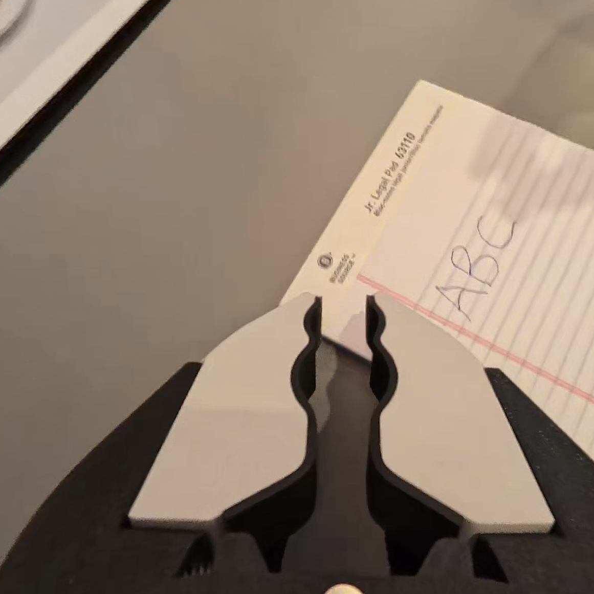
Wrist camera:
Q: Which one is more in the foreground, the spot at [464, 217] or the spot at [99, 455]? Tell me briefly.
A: Looks like the spot at [99, 455].
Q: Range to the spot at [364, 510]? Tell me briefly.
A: I'd say 14 centimetres.
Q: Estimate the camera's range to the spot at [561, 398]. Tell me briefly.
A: About 14 centimetres from the camera.
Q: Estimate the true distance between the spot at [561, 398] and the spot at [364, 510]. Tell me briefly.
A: About 8 centimetres, straight-line.
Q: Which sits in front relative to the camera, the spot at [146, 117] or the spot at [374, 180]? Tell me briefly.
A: It's the spot at [374, 180].
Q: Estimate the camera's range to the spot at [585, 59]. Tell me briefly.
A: The depth is 19 centimetres.
